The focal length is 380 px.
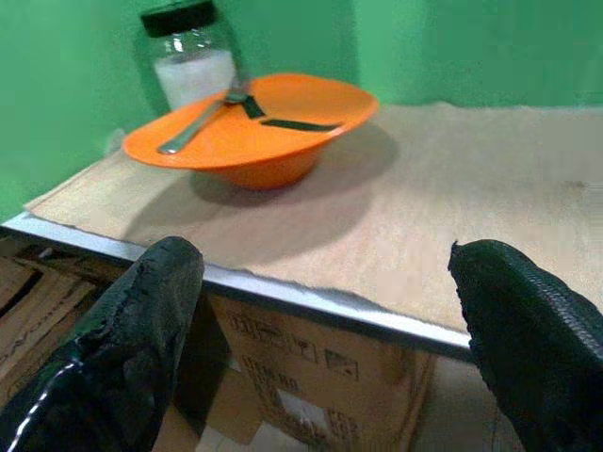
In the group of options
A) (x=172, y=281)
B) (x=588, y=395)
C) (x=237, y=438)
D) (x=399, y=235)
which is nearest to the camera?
(x=588, y=395)

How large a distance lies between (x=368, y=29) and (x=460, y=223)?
284mm

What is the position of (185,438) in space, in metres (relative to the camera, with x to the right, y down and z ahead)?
(-0.246, 0.459, 0.804)

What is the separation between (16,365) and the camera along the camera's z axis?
1.652ft

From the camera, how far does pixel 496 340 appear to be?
0.079 meters

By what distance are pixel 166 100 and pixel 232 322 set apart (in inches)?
14.02

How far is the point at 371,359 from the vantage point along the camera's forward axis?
1.532 feet

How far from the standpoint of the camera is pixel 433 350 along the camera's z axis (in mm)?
215

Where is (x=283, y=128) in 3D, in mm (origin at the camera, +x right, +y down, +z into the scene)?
(-17, -84, 344)

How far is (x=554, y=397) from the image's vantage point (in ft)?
0.206

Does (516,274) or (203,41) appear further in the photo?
(203,41)

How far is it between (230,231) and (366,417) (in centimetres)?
42.1

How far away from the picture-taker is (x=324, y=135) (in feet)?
0.928

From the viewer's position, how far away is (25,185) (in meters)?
0.450

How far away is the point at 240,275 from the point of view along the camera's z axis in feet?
0.938

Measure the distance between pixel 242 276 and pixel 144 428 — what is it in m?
0.218

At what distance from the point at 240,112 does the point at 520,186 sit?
0.275m

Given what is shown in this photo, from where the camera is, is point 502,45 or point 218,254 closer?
point 218,254

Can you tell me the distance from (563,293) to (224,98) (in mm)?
419

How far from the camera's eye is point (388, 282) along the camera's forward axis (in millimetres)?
252

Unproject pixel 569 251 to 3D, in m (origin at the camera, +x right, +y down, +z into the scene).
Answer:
(0.174, 0.020, 0.247)

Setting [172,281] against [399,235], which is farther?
[399,235]

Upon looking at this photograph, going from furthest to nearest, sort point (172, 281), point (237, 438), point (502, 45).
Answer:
point (237, 438) > point (502, 45) > point (172, 281)
